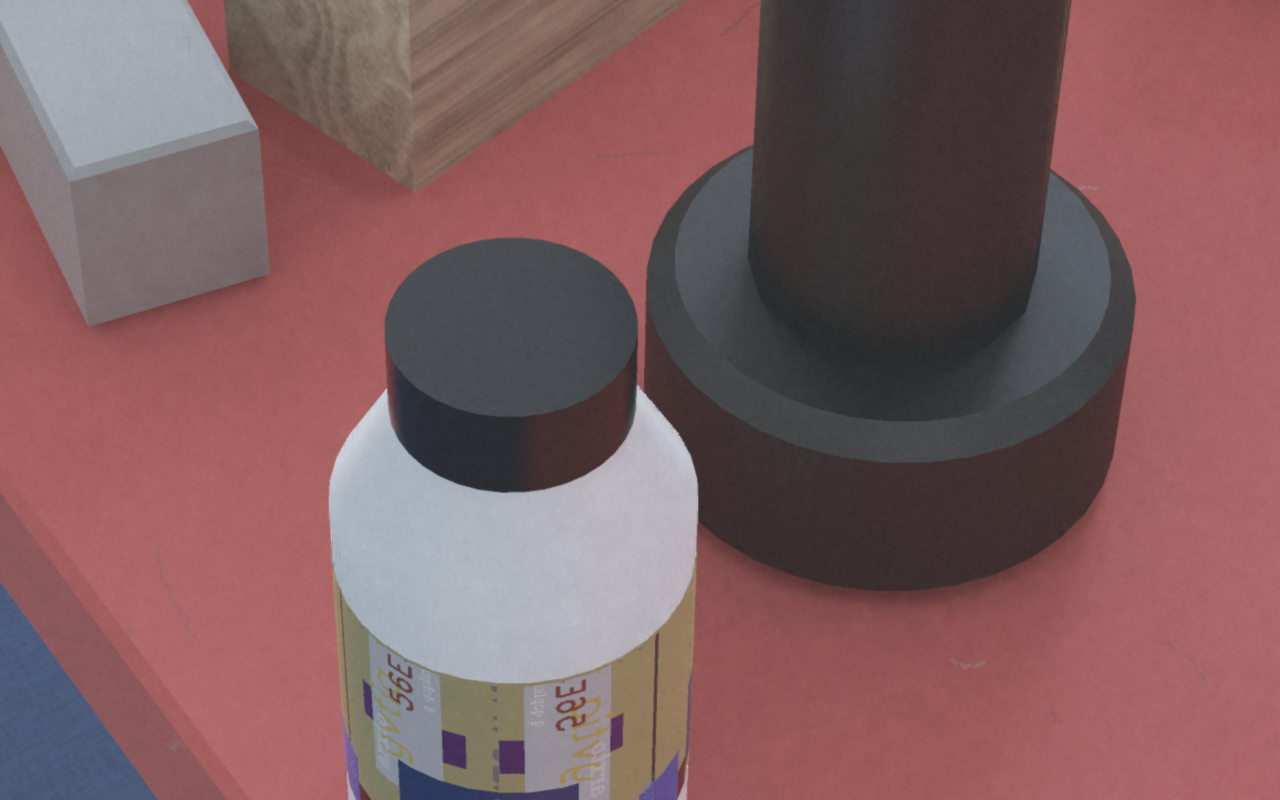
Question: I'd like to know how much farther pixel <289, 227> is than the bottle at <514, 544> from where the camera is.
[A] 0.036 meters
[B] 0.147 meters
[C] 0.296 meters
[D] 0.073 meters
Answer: B

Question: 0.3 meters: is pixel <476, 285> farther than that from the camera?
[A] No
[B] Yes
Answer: B

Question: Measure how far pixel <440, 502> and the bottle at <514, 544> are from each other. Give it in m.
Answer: 0.010 meters

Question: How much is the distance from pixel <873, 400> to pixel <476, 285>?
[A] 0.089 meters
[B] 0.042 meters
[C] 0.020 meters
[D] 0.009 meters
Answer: A

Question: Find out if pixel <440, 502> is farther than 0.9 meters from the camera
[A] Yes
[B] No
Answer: B

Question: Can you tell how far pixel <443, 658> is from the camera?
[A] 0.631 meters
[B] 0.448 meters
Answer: B

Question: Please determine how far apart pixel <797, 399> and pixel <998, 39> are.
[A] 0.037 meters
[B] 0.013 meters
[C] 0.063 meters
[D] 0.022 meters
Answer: C

